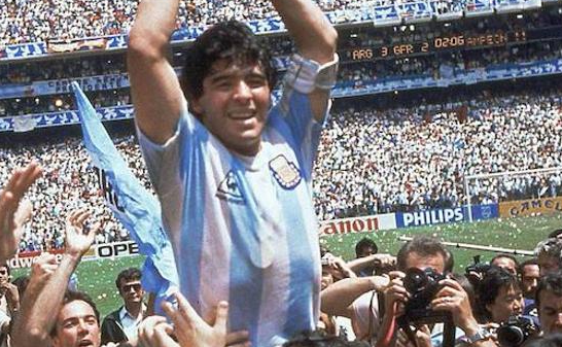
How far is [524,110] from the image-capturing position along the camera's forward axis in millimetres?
47707

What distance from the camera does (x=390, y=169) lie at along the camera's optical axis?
4294 centimetres

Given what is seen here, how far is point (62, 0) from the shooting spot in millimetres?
51602

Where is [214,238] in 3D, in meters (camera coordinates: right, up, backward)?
(-0.19, -0.19, -3.46)

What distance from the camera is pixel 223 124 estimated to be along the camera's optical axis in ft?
11.7

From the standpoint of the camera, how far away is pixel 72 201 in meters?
43.0

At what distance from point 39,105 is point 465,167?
66.4 feet

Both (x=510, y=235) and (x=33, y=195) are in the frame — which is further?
(x=33, y=195)

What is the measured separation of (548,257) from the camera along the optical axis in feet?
26.3

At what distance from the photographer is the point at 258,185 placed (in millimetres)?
3531

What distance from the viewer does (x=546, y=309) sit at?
18.0 feet

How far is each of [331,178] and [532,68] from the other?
1289 centimetres

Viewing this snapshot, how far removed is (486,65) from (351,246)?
22.8 meters

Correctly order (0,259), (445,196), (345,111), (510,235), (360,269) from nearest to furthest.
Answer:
1. (0,259)
2. (360,269)
3. (510,235)
4. (445,196)
5. (345,111)

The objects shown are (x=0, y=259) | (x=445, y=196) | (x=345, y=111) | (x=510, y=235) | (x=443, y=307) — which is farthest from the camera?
(x=345, y=111)

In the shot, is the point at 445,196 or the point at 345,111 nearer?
the point at 445,196

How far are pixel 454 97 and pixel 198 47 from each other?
157ft

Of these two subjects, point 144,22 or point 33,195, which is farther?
point 33,195

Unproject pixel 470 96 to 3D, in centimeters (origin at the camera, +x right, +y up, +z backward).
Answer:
(806, 329, -5089)

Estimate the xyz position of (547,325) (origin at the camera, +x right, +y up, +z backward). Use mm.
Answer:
(1210, -692, -5507)

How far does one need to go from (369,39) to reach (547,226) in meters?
22.8

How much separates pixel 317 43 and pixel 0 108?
50.2m

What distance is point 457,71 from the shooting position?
5086 centimetres
